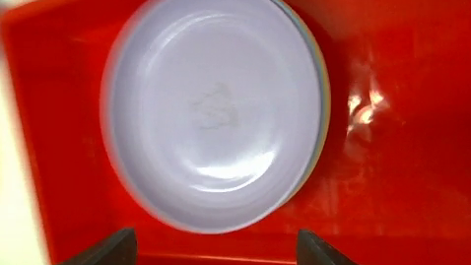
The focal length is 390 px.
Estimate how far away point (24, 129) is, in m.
0.384
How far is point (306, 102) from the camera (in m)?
0.272
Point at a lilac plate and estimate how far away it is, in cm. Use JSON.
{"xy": [215, 92], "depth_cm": 31.5}
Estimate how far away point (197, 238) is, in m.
0.408
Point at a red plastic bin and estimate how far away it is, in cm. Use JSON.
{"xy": [421, 188], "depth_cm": 29.9}
